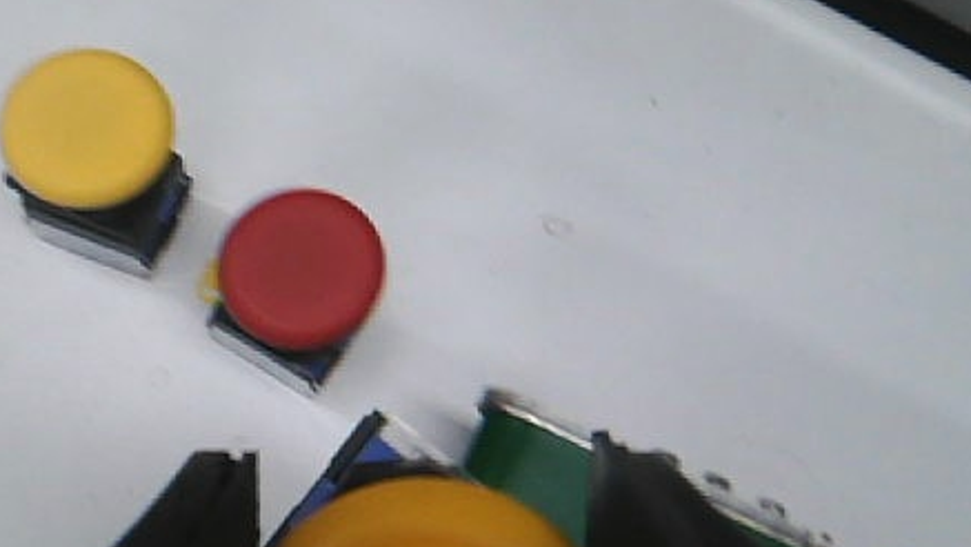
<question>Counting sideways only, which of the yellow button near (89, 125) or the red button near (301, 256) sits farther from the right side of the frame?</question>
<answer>The yellow button</answer>
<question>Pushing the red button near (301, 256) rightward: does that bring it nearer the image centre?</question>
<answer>Yes</answer>
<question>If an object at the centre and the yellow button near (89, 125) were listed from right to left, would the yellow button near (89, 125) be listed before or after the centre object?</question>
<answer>After</answer>
